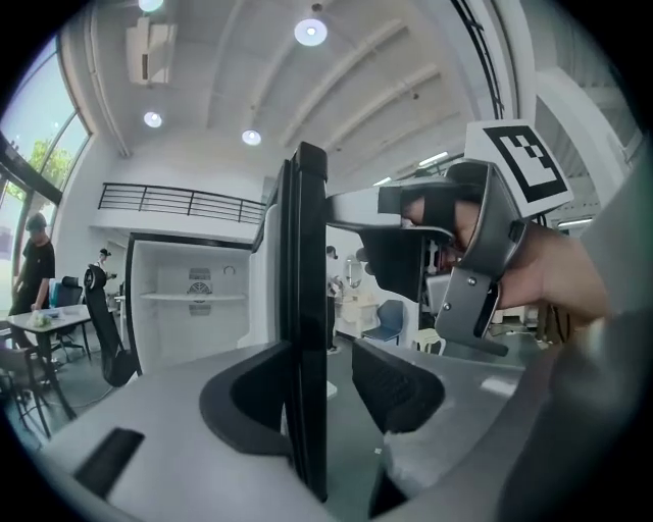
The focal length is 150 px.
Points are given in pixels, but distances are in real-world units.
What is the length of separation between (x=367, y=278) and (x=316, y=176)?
2465 mm

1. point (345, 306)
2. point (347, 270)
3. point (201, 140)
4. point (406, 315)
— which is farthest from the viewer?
point (201, 140)

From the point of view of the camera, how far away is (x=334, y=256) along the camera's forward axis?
3056 mm

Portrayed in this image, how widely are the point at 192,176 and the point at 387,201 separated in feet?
19.142

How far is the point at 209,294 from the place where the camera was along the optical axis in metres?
0.544

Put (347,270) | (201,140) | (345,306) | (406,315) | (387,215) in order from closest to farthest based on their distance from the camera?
(387,215)
(406,315)
(345,306)
(347,270)
(201,140)

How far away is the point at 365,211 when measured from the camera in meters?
0.108

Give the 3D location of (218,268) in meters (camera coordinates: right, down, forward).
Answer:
(-0.452, 0.028, 0.576)

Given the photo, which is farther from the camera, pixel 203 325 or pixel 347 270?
pixel 347 270

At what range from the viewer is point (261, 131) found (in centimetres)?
413.2

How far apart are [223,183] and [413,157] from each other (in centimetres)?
680.2

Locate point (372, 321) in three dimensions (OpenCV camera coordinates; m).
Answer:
(0.709, 0.908, 2.201)

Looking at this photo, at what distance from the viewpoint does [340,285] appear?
2842 mm

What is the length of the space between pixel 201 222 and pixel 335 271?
13.326 feet

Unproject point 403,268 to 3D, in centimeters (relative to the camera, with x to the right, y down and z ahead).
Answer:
(7.2, 0.6, 13.6)

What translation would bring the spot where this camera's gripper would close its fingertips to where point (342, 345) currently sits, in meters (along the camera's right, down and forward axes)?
(0.271, 1.383, 2.354)

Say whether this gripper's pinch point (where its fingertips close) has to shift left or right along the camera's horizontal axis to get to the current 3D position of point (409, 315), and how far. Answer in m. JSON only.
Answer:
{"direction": "right", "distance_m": 1.114}

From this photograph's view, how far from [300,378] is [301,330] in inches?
1.42

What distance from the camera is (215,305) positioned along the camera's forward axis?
55.8 centimetres

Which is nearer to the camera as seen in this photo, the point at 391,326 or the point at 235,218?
the point at 391,326

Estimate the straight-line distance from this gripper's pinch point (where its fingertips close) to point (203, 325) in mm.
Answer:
694

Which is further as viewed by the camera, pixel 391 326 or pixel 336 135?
pixel 336 135

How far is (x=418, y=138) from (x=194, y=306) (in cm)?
684.2

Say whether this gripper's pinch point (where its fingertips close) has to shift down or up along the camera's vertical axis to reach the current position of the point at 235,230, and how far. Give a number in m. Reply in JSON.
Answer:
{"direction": "up", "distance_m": 1.007}

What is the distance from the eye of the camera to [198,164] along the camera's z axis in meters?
3.497

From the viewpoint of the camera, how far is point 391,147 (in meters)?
4.637

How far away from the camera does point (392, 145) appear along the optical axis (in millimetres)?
4543
